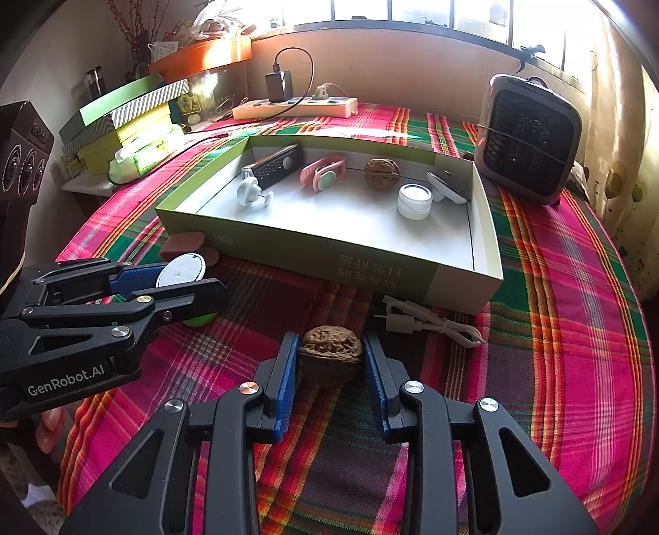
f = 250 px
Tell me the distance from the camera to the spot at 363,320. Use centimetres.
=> From the lens, the spot at 363,320 is about 13.9 cm away.
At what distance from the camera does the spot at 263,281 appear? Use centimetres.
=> The image puts the spot at 263,281 at a depth of 16.0 cm.
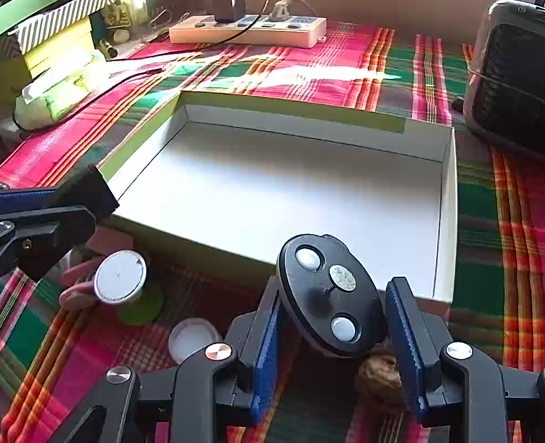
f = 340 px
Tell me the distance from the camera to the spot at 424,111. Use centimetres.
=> From the lens, the spot at 424,111 is about 29.4 cm away.
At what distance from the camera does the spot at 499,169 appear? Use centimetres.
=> The image puts the spot at 499,169 at a depth of 23.4 cm.
